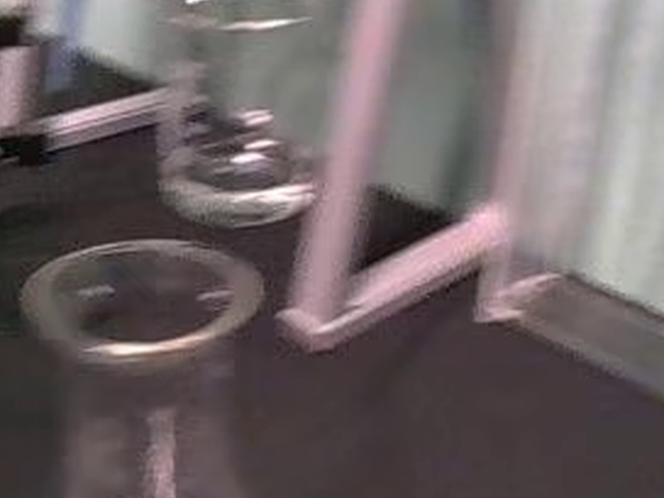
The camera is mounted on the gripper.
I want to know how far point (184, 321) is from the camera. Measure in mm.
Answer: roughly 213mm
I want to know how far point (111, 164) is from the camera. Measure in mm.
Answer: roughly 610mm
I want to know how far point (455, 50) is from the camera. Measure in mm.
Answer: roughly 535mm
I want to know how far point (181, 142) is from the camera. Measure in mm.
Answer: roughly 533mm
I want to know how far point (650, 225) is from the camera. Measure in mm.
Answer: roughly 473mm
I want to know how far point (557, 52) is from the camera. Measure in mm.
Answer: roughly 415mm
